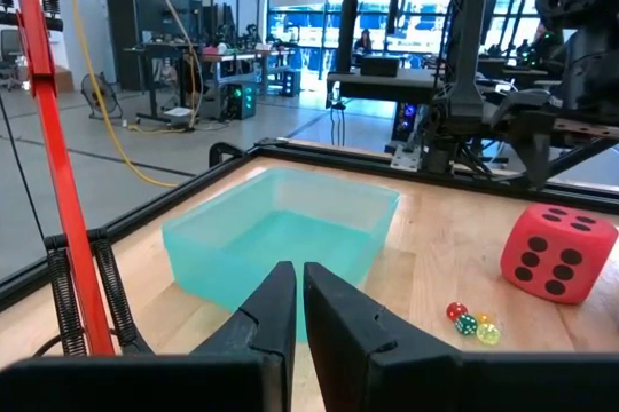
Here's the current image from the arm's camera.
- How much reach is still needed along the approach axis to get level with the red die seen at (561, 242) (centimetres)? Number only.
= 24.0
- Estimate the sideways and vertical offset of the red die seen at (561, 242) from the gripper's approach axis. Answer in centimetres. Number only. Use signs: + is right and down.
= [28.6, 10.0]
